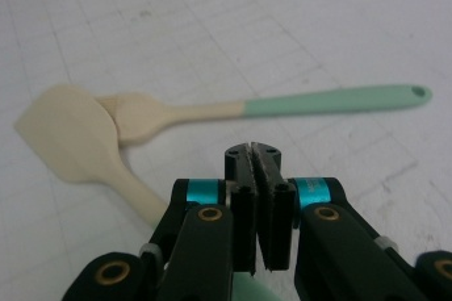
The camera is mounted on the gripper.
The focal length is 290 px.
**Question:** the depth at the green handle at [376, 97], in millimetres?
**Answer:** 156 millimetres

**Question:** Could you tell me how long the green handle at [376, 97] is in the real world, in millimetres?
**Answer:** 105 millimetres

